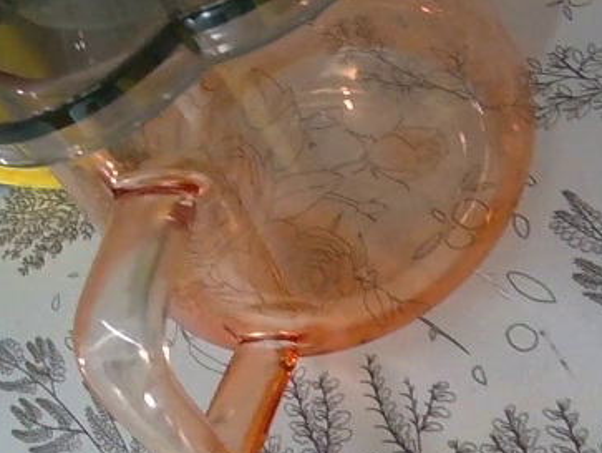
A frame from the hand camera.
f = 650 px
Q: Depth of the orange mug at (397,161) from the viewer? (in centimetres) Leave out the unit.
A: 16.7
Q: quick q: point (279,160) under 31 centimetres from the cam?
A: yep
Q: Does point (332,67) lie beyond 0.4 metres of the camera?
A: nope
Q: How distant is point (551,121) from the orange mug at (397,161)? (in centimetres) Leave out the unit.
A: 3.7
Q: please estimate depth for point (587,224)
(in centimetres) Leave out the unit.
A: 14.2
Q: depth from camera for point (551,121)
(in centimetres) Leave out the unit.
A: 15.6
